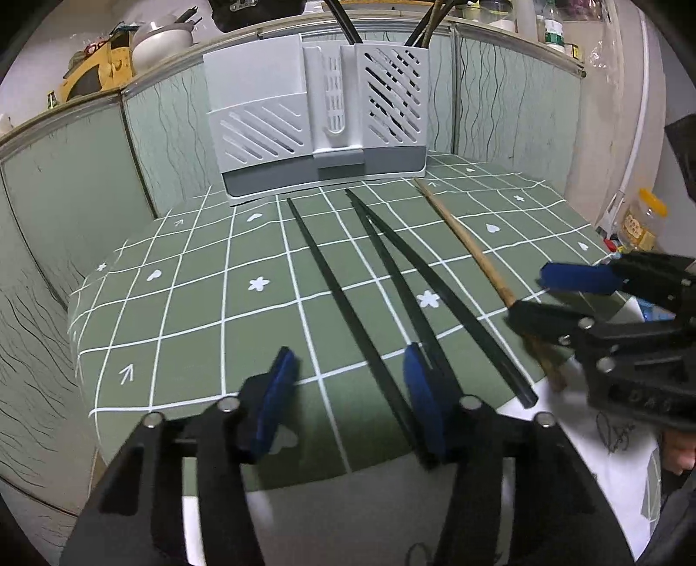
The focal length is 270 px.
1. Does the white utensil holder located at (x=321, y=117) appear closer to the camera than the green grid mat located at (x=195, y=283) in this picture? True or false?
false
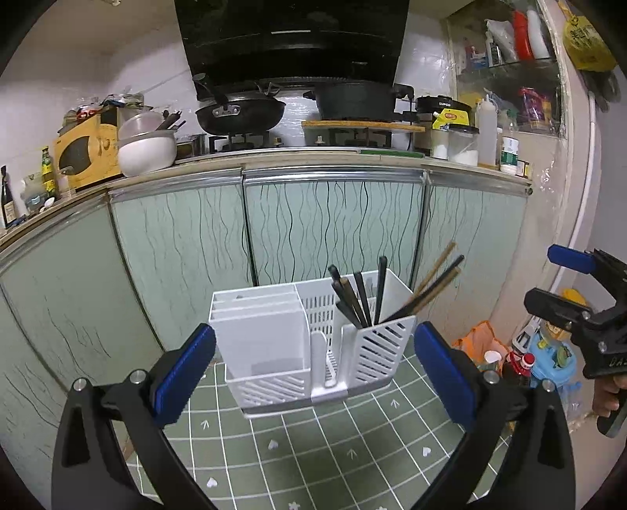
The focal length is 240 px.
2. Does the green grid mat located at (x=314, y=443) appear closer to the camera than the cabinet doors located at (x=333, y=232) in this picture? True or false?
true
